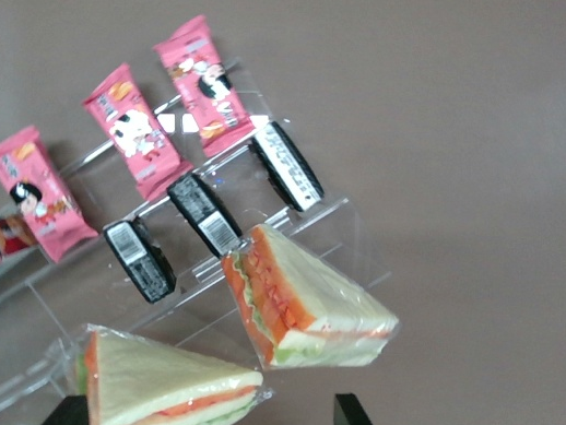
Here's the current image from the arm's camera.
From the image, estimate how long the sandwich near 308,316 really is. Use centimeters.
14.1 cm
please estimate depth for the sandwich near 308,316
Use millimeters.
231 mm
